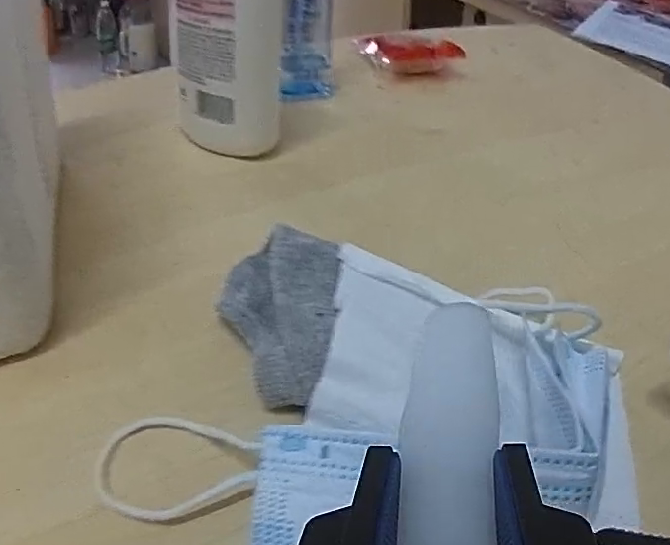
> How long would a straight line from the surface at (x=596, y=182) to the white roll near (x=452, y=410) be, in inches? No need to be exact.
About 10 inches, straight-line.
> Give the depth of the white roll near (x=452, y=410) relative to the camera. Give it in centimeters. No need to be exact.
13 centimeters from the camera.
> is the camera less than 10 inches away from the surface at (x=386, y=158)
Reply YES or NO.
NO
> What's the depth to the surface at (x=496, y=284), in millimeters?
About 260 millimeters from the camera.
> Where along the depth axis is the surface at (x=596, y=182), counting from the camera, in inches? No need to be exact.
It's roughly 13 inches from the lens.
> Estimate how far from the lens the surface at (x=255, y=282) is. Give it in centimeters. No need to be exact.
Depth: 23 centimeters.
